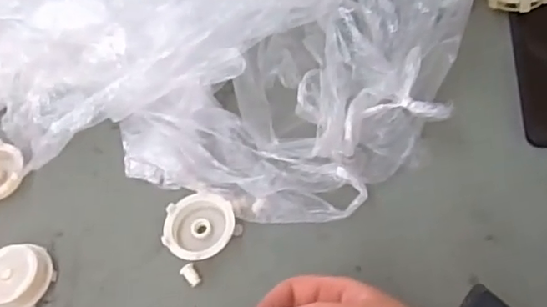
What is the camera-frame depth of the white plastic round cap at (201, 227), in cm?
43.1
